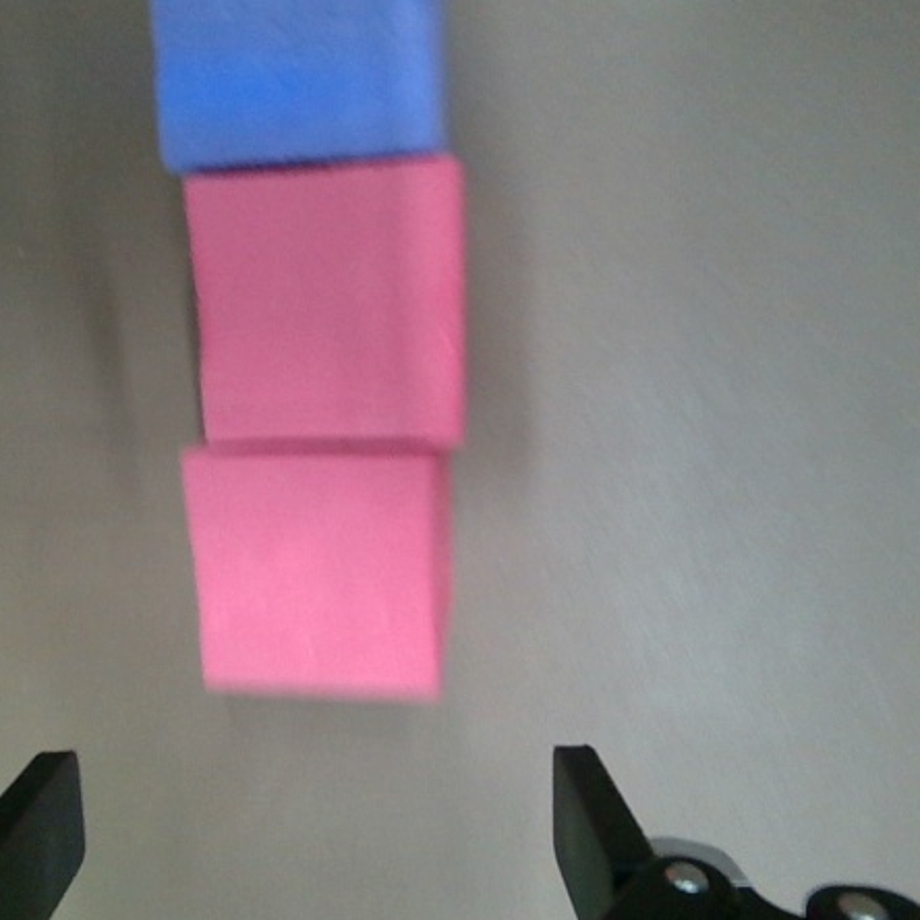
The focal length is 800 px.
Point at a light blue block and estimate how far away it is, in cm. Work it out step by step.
Pixel: (286, 63)
Edges: (157, 68), (441, 64)
Span in pixels = sqrt((441 - 157)^2 + (68 - 64)^2) = 284 px
True span: about 5.5 cm
Depth = focal length * true span / span in pixels = 800 * 5.5 / 284 = 15.5 cm
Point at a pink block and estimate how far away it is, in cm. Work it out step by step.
Pixel: (328, 266)
Edges: (322, 167), (328, 438)
Span in pixels = sqrt((328 - 322)^2 + (438 - 167)^2) = 271 px
True span: about 5.5 cm
Depth = focal length * true span / span in pixels = 800 * 5.5 / 271 = 16.2 cm
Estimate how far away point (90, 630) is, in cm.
26.2
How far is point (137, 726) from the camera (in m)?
0.269
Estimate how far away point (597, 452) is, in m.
0.228
